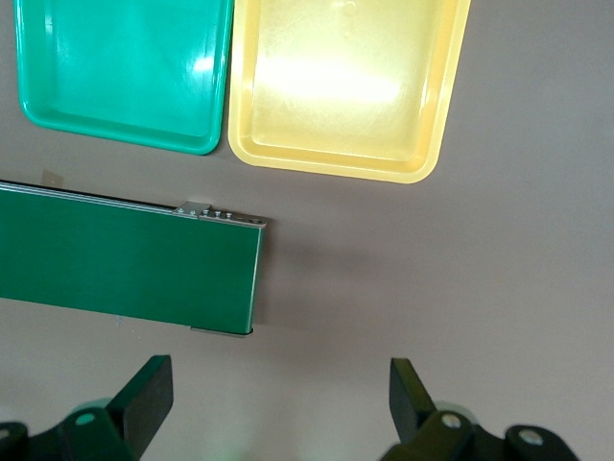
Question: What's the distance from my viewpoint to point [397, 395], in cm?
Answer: 13.6 cm

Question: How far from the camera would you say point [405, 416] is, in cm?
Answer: 12.6 cm

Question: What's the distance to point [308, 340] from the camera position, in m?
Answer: 0.576 m

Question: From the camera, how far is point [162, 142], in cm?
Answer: 47.3 cm

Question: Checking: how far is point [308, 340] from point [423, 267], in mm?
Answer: 207 mm

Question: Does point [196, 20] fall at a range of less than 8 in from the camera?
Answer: no

